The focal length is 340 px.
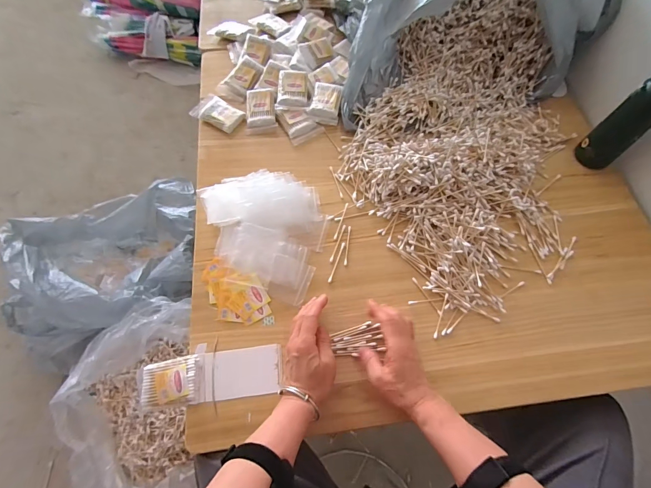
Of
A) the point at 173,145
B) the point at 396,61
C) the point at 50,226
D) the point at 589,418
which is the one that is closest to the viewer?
the point at 589,418

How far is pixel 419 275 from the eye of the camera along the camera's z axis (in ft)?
1.690

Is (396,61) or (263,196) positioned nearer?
(263,196)

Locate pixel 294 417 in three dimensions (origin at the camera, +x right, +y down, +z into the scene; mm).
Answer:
(-35, 194, 380)

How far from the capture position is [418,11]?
618 millimetres

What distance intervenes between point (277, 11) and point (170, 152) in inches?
31.89

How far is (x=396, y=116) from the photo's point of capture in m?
0.616

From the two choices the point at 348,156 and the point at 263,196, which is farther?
the point at 348,156

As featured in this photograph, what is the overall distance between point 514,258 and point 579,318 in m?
0.119

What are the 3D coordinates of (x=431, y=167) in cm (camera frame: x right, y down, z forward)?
(17.3, -12.5, 55.0)

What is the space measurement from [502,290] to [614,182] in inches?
11.07

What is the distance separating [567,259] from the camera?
0.523 meters

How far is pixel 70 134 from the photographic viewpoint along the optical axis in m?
1.374

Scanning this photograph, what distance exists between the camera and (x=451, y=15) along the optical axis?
0.677 m

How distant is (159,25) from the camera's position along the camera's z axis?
1.371 metres

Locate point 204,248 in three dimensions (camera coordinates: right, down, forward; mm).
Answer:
(-191, 7, 536)

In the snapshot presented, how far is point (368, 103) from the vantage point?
2.084 ft

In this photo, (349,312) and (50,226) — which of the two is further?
(50,226)

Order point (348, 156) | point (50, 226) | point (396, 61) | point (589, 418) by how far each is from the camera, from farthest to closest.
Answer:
point (50, 226) > point (396, 61) > point (348, 156) > point (589, 418)

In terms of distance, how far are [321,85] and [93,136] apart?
3.937 ft

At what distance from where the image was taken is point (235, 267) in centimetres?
51.4

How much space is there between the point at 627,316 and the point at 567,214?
17.3 cm

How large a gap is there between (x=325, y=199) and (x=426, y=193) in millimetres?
169
